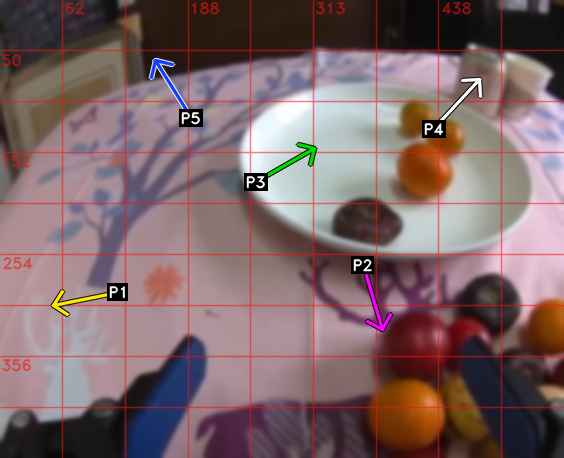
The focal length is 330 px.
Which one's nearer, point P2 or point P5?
Point P2

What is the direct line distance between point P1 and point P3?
About 274mm

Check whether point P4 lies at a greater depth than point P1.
Yes

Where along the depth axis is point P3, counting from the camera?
About 311mm

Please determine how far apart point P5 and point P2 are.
About 1128mm

